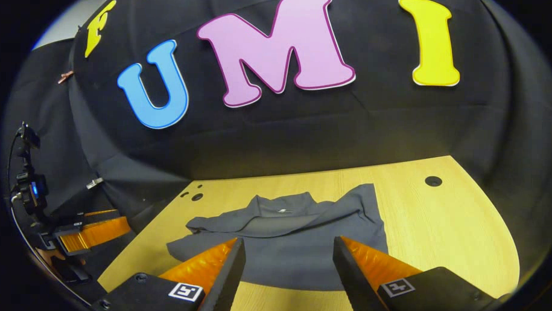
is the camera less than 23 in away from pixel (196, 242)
Yes
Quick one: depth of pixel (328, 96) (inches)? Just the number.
17.8
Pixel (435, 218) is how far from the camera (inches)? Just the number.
11.8
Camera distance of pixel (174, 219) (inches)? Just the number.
22.5
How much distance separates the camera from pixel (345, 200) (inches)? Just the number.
17.4
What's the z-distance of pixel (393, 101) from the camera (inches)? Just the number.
16.5
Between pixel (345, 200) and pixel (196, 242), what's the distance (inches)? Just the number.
15.6
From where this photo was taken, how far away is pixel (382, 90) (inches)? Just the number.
16.1
